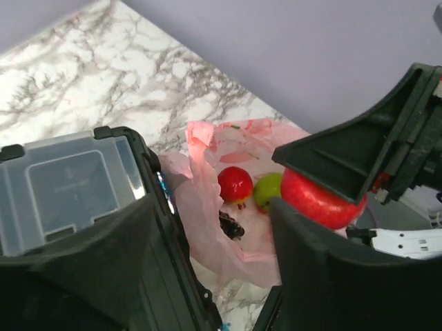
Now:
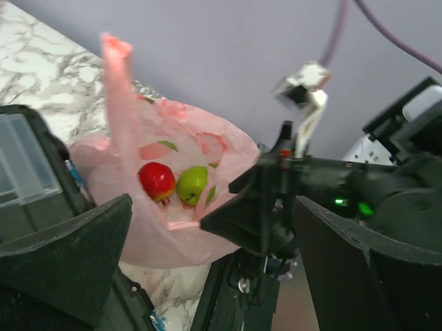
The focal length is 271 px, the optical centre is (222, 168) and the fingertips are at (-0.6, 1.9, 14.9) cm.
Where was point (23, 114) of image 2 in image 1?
[126, 136]
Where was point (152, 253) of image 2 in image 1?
[226, 273]
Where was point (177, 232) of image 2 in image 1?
[251, 264]
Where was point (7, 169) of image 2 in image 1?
[113, 190]
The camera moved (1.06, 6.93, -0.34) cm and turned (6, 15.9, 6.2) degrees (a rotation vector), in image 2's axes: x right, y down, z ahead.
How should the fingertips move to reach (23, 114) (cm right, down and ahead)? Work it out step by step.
Same point in image 1: (126, 136)
Lens distortion: small
Without the rotation = (126, 136) rotated by (-6, -15.9, -6.2) degrees = (28, 179)
Shift in y = 179 - 114 = 65 px
Pixels from centre = 179 - 168 = 11 px
Depth = (focal length * move down - pixels from centre * move ahead) / shift = (271 * 6.93 - 11 * (-0.34)) / 65 = (1878.03 - (-3.74)) / 65 = 1881.77 / 65 = 29.0 cm
Right of the camera: about -21.7 cm
Down from the camera: about -5.9 cm
Offset = (right, down, depth) - fingertips = (-21.7, -5.9, 29.0) - (-0.6, 1.9, 14.9) = (-21.1, -7.8, 14.1) cm
Between the fingers? no
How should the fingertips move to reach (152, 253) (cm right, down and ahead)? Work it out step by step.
Same point in image 1: (226, 273)
Lens distortion: small
Without the rotation = (226, 273) rotated by (-6, -15.9, -6.2) degrees = (162, 314)
Shift in y = 314 - 253 = 61 px
Pixels from centre = 314 - 168 = 146 px
Depth = (focal length * move down - pixels from centre * move ahead) / shift = (271 * 6.93 - 146 * (-0.34)) / 61 = (1878.03 - (-49.64)) / 61 = 1927.67 / 61 = 31.6 cm
Right of the camera = (x - centre x) * depth / focal length = (152 - 222) * 31.6 / 271 = -8.2 cm
Down from the camera = (y - centre y) * depth / focal length = (253 - 168) * 31.6 / 271 = 9.9 cm
Offset = (right, down, depth) - fingertips = (-8.2, 9.9, 31.6) - (-0.6, 1.9, 14.9) = (-7.6, 8.0, 16.7) cm
Between the fingers? no
